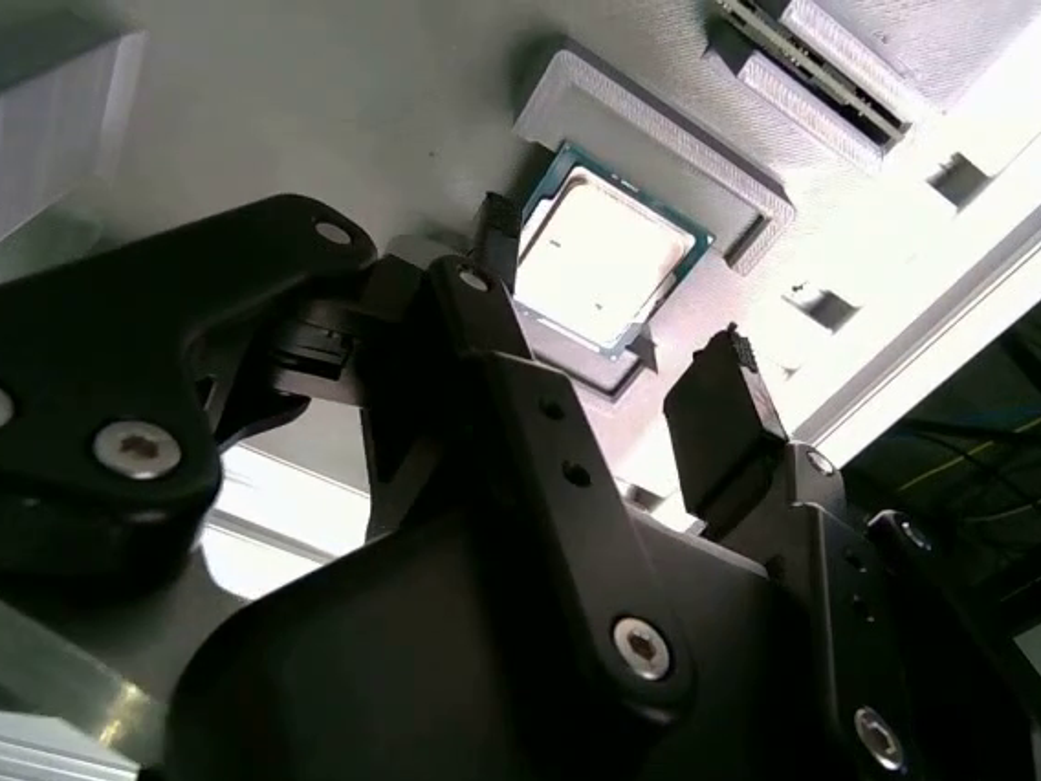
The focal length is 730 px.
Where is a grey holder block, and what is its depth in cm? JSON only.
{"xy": [583, 101], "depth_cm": 13.6}
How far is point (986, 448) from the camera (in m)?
1.31
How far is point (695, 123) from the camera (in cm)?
14.7
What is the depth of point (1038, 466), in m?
1.34
